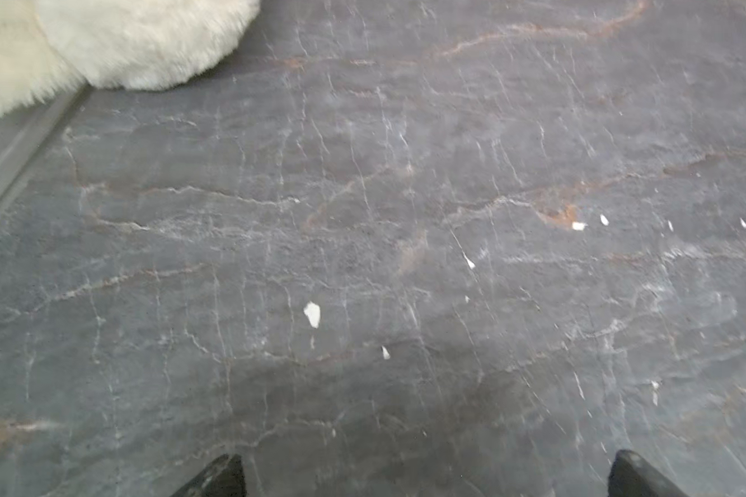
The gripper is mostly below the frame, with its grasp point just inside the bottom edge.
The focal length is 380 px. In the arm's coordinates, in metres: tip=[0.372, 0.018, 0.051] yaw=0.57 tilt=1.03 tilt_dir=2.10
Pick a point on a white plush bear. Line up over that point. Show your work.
White plush bear: at (121, 17)
Going straight down, the gripper lands at: (417, 490)
Error right in the image ≈ -0.133 m
Error up in the image ≈ 0.166 m
Image right, in the arm's axes = (cos(yaw), sin(yaw)) = (cos(0.57), sin(0.57)) = (0.842, 0.540)
Image up, in the arm's axes = (-sin(yaw), cos(yaw)) = (-0.540, 0.842)
Move = error right × image right + error up × image up = -0.133 × (0.842, 0.540) + 0.166 × (-0.540, 0.842) = (-0.202, 0.068) m
Goal = tip + move = (0.372, 0.018) + (-0.202, 0.068) = (0.170, 0.086) m
Distance to move = √((-0.202)² + 0.068²) = 0.213 m
Lined up before moving (within 0.02 m)? 0.213 ≥ 0.02, so no
